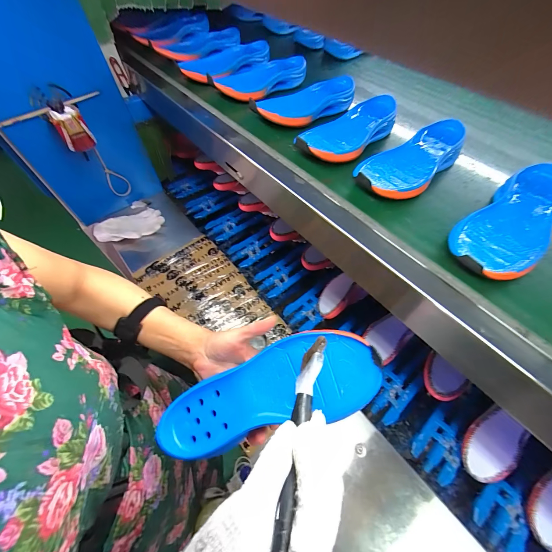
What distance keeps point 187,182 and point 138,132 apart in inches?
9.40

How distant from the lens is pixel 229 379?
33.3 cm

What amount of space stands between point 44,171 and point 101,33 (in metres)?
0.383

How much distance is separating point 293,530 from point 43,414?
0.188 metres

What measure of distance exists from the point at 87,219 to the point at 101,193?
0.350 ft

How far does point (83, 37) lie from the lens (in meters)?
0.658

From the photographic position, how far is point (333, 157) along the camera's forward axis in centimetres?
43.5

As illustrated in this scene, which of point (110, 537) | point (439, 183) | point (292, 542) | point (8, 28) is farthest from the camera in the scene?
point (8, 28)

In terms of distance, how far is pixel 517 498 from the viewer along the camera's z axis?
53.1 centimetres

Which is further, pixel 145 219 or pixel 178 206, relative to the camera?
pixel 178 206

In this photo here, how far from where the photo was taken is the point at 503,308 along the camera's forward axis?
314mm

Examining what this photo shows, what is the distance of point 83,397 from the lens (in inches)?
8.94

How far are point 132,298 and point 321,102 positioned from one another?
0.503 m

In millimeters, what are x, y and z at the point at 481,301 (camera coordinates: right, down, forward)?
(251, 30, 318)

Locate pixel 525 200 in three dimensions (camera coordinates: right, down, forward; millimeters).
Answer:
(365, -111, 371)

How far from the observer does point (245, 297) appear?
2.419 feet

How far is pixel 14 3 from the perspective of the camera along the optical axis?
668mm

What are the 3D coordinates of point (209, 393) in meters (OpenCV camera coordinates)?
(-0.080, 0.140, 0.334)

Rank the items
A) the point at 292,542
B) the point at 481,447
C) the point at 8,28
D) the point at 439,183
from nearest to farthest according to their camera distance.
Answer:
1. the point at 292,542
2. the point at 439,183
3. the point at 481,447
4. the point at 8,28

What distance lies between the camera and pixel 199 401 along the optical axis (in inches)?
13.10

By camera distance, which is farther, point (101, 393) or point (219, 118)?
point (219, 118)

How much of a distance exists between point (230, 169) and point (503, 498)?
33.59 inches

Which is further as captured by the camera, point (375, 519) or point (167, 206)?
point (167, 206)
